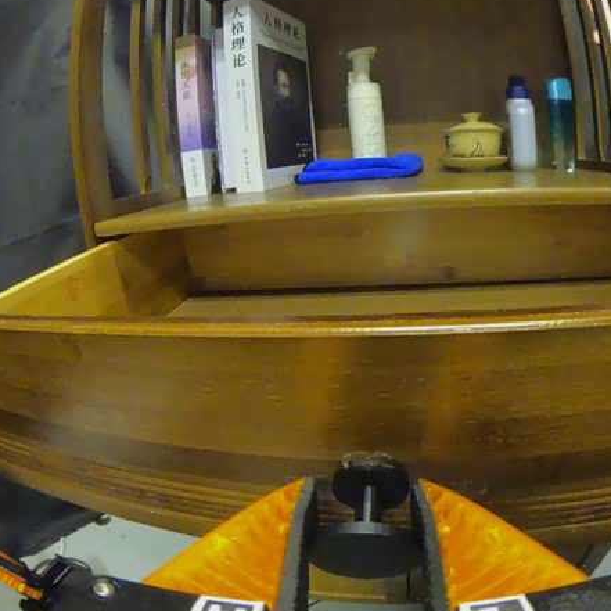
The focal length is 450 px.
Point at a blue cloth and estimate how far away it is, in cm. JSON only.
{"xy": [360, 169], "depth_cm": 50.2}
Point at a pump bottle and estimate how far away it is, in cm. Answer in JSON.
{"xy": [366, 105], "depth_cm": 51.2}
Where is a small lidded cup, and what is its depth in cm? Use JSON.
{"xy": [474, 140], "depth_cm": 49.5}
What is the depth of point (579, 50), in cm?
49.7
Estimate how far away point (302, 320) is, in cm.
14.5
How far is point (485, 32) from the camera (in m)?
0.545
